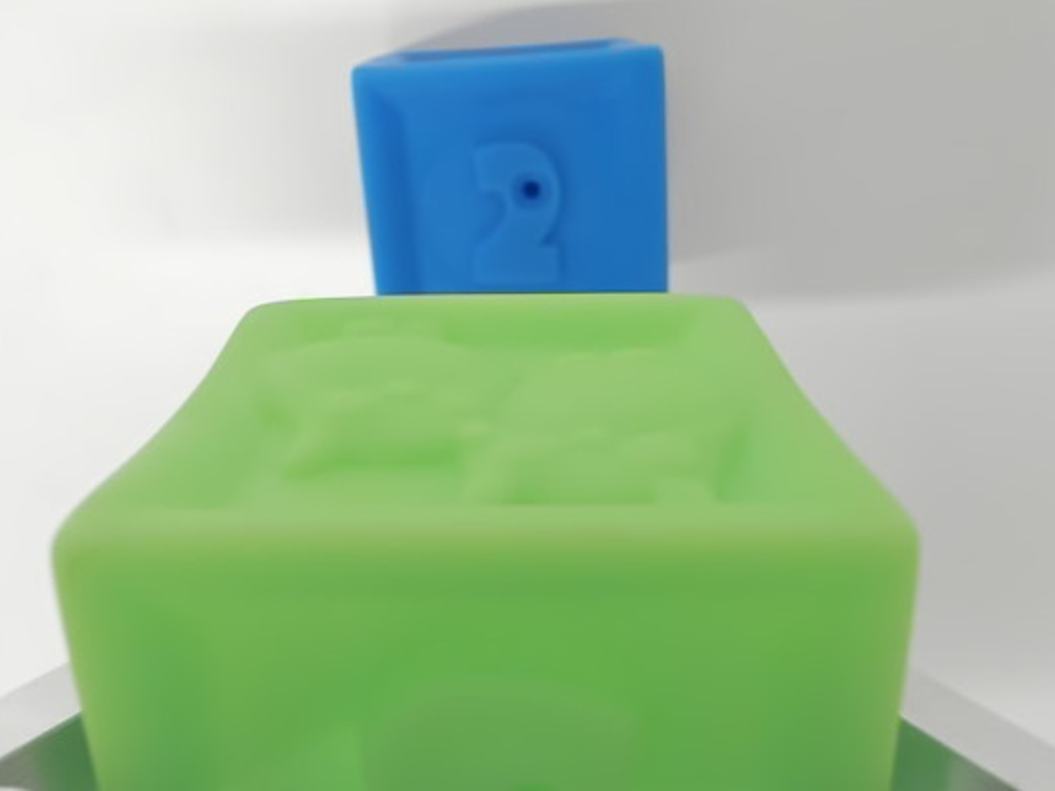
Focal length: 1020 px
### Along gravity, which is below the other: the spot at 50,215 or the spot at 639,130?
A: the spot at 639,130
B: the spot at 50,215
B

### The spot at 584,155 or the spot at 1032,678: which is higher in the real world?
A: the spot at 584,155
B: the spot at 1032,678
A

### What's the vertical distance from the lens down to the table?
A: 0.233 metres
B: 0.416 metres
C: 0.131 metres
A

